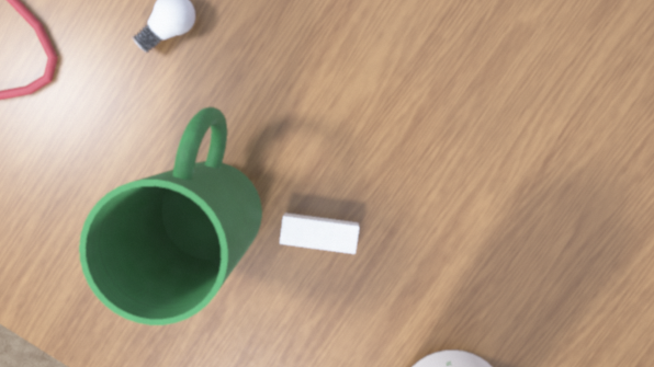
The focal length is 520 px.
The range from the camera to the mug at (170, 235) is 35.3 cm.
The distance from the camera to the bulb at (166, 21) is 31.7 cm.
The block at (320, 234) and the mug at (170, 235) are 10.2 cm apart.
